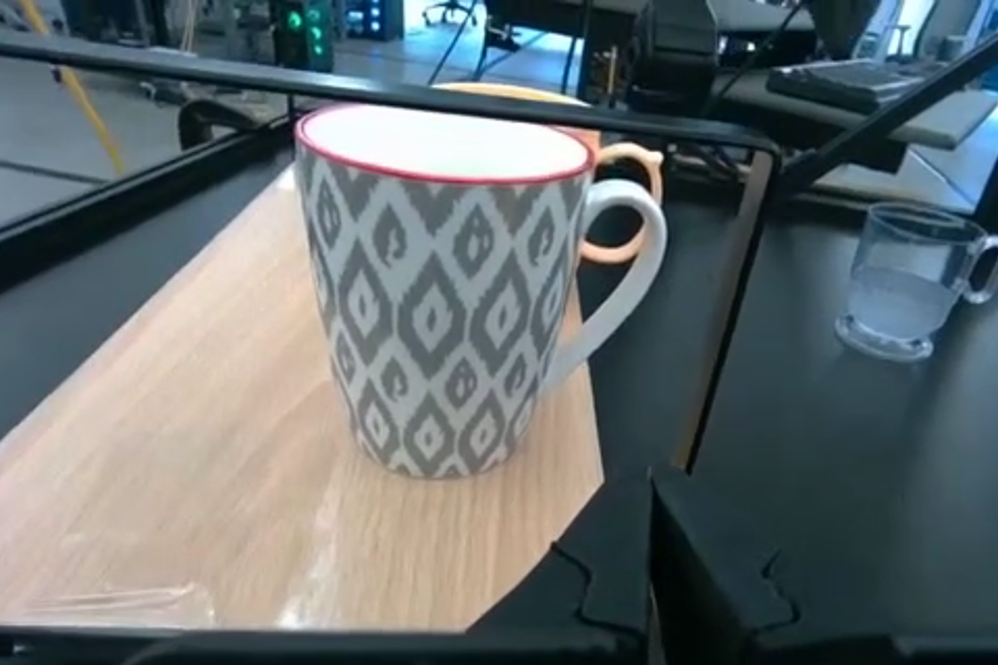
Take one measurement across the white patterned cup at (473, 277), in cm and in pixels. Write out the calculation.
True span ≈ 11.1 cm
Edge pixels: (318, 304), (665, 246)
Span in the image = sqrt((665 - 318)^2 + (304 - 246)^2) = 352 px
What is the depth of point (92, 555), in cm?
18.8
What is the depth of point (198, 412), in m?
0.242
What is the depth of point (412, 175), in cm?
16.5
